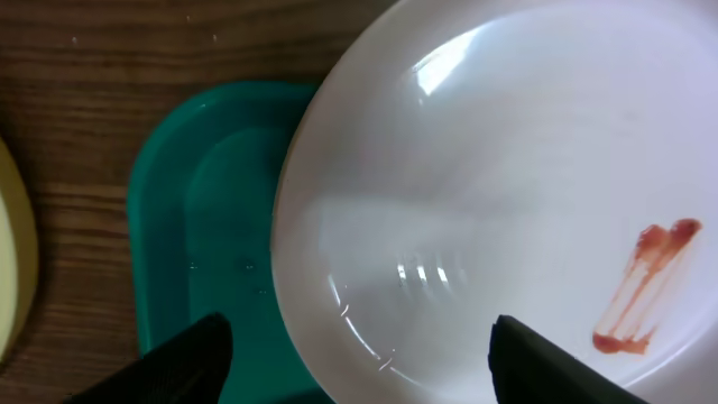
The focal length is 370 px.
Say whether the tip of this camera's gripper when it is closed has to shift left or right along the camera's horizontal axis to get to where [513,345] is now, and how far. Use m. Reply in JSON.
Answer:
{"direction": "right", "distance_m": 0.036}

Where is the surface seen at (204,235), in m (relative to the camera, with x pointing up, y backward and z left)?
(-0.013, -0.149, 0.064)

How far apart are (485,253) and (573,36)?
77 mm

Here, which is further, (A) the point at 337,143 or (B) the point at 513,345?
(A) the point at 337,143

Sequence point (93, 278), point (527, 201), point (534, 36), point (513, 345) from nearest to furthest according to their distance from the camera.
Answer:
point (513, 345) → point (534, 36) → point (527, 201) → point (93, 278)

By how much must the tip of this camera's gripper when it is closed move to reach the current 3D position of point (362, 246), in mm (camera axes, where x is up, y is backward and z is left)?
(18, -40, -2)

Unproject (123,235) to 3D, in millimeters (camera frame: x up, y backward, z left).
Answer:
(-14, -153, 100)

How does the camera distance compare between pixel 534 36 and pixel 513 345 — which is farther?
pixel 534 36

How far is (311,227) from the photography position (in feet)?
0.41

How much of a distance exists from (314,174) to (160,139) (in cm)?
5.7

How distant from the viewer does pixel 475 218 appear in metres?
0.14

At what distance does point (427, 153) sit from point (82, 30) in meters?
0.14

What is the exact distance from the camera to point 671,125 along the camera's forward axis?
4.76 inches

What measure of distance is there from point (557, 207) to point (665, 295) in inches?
2.24

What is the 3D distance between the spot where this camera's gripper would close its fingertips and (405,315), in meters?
0.05

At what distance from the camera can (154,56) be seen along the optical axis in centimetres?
13.9

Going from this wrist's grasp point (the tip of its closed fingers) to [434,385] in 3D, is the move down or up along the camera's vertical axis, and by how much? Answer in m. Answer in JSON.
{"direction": "down", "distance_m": 0.041}

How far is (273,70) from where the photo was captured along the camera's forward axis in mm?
137

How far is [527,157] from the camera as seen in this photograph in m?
0.13

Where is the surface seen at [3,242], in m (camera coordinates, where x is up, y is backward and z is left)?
(-0.015, -0.135, 0.134)

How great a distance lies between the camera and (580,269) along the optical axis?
138mm

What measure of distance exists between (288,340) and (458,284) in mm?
76

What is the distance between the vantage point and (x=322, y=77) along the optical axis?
138mm

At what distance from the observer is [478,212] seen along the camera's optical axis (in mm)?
134

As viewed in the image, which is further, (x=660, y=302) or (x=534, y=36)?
(x=660, y=302)

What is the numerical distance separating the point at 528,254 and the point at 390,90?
0.08 m

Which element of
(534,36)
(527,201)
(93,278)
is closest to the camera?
(534,36)
